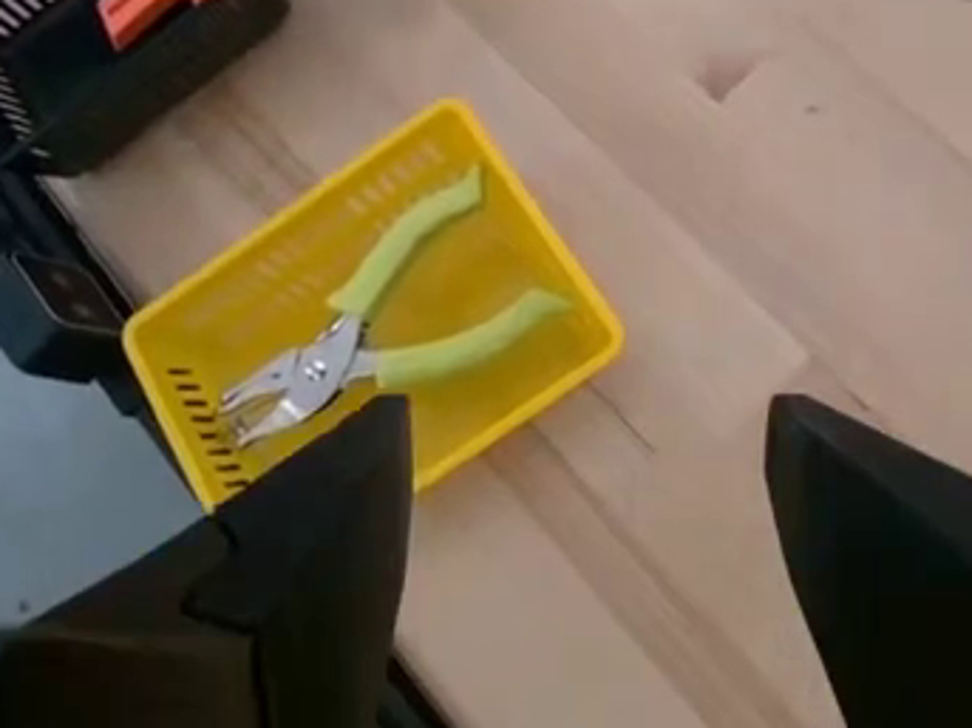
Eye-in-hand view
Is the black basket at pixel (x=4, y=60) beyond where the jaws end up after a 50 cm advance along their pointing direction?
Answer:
no
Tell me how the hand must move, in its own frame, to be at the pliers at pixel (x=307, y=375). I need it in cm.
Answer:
left 8.6, then down 9.4, then forward 20.5
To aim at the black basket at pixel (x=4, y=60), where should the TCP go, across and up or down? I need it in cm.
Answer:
left 25.6, then up 0.0
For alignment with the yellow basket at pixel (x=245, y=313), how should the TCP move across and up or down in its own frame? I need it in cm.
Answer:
left 11.7, then down 8.3
